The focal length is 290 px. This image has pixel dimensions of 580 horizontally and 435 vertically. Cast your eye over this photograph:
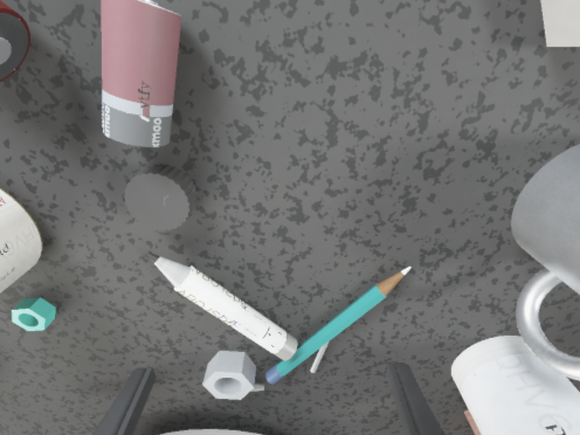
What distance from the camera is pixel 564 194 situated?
13.4cm

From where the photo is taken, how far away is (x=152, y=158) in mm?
146

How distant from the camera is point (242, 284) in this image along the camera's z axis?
18.6 cm

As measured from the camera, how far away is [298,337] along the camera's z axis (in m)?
0.210

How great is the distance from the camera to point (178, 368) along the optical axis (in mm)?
226

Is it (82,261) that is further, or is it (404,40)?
(82,261)

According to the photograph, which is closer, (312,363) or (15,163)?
(15,163)

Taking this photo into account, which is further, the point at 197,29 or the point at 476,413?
the point at 476,413

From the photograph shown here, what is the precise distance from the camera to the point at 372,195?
157 mm

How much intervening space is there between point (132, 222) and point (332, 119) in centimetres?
12.2

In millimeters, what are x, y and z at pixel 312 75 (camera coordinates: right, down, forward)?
(10, -63, 129)

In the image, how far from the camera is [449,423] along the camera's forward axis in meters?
0.265

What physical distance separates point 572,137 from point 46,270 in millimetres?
299

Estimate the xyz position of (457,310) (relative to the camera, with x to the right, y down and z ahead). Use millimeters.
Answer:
(114, 63, 197)

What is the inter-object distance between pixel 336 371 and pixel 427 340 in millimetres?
73

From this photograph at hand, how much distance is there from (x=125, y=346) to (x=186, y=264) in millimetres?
95

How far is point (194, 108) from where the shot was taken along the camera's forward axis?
0.444ft
